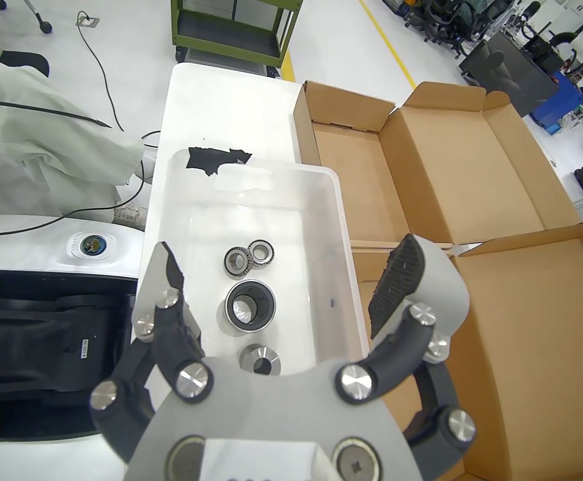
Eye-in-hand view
Prompt: In this picture, how far from the camera is the spot at [250, 14]?
(A) 0.464 meters
(B) 0.276 meters
(C) 1.315 meters
(D) 0.781 meters
Response: (C) 1.315 meters

Prompt: Please tell me the depth of the spot at [162, 23] as seen from the camera.
(A) 5.361 meters
(B) 0.688 meters
(C) 1.365 meters
(D) 2.705 meters
Response: (C) 1.365 meters

Prompt: By what amount is the spot at [190, 201] deeper than the spot at [346, 349]?
(A) 0.044 meters
(B) 0.091 meters
Response: (B) 0.091 meters

Prompt: Give the depth of the spot at [401, 74] relative to the camera.
(A) 2.197 meters
(B) 3.563 meters
(C) 5.780 meters
Response: (A) 2.197 meters

Prompt: How far is the spot at [510, 156] from where the picture was taken?
(A) 1.868 meters
(B) 0.401 meters
(C) 0.669 meters
(D) 1.118 meters
Response: (B) 0.401 meters

